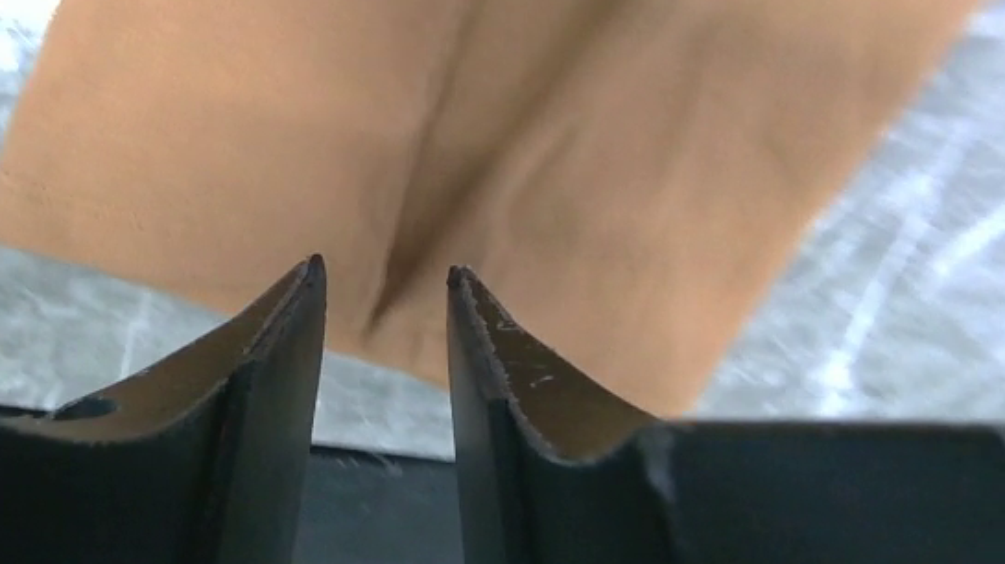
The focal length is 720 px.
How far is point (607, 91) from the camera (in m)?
0.188
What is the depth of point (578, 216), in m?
0.204
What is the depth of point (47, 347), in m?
0.198
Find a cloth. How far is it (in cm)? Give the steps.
Position in the image: (561, 23)
Endpoints: (30, 81), (921, 81)
Apparent size = 921 - 30 = 891 px
True size: about 23.4 cm
Depth = focal length * true size / apparent size = 720 * 23.4 / 891 = 18.9 cm
